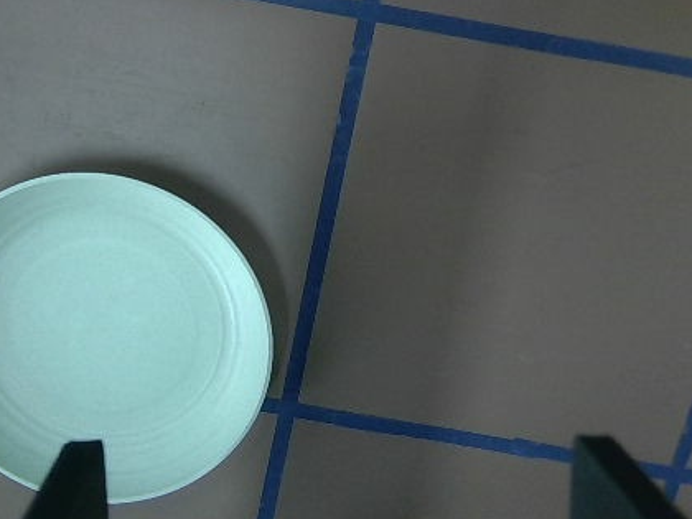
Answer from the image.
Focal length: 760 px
### To center the gripper on the empty pale green plate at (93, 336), go left or right? Tell me briefly.
Left for the empty pale green plate.

### how far ahead of the gripper tips is the empty pale green plate along its axis
Tell me briefly.
28.5 cm more.

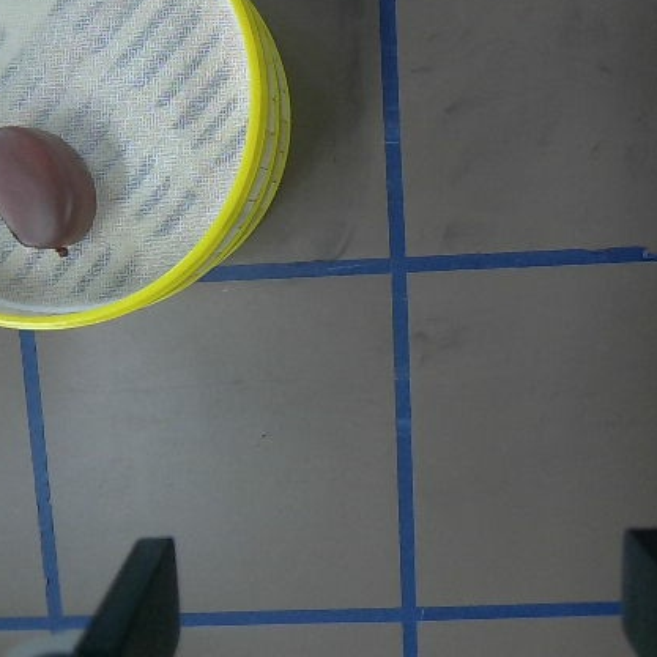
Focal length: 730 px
### To center the gripper on the dark reddish-brown bun, go left or right? Tell me briefly.
Left for the dark reddish-brown bun.

### how far ahead of the gripper tips is the dark reddish-brown bun along its axis
Tell me briefly.
19.5 cm more.

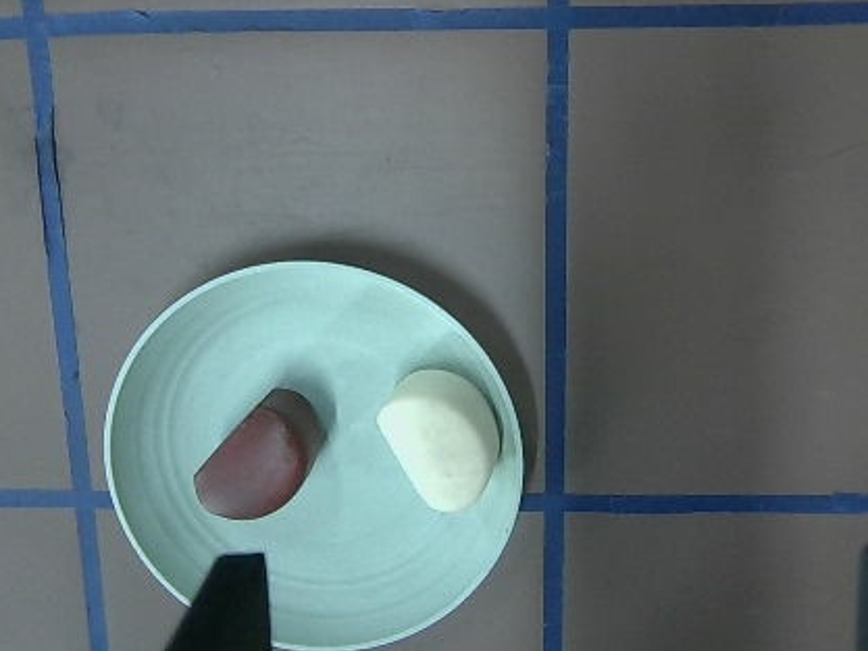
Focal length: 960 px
### To center the gripper on the plate at (352, 600), go left or right? Tell me briefly.
Left for the plate at (352, 600).

### how far ahead of the gripper tips is the plate at (352, 600) along its axis
Tell me briefly.
31.1 cm more.

